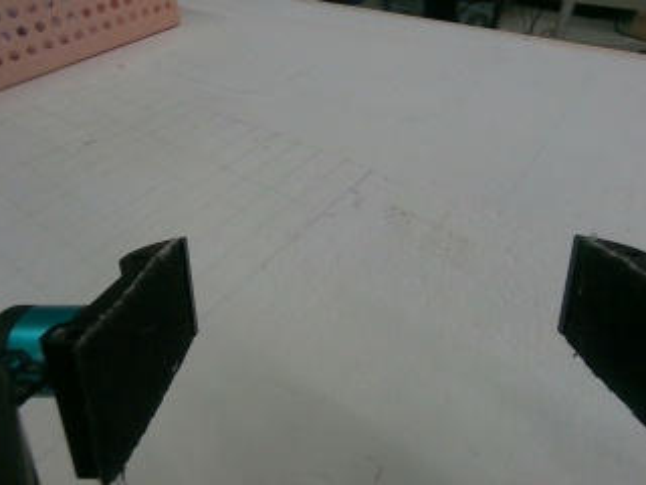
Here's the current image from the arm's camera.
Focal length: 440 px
What's the camera's distance to the basket @ column 5, row 39 (cm)? 37.1 centimeters or so.
Give the depth of pixel column 156, row 130 relative to the camera. Use cm. Close to 31.5 centimeters.
distance from camera to pixel column 479, row 235 (cm)? The depth is 21.7 centimeters.
From pixel column 47, row 386, how far is the basket @ column 5, row 39 (cm)? Roughly 42.6 centimeters in a straight line.
